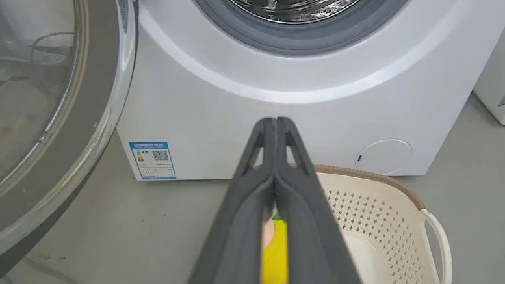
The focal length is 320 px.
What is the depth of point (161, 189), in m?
0.67
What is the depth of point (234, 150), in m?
0.60
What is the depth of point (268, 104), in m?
0.53
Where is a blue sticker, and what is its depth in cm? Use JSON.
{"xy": [150, 153], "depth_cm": 59.3}
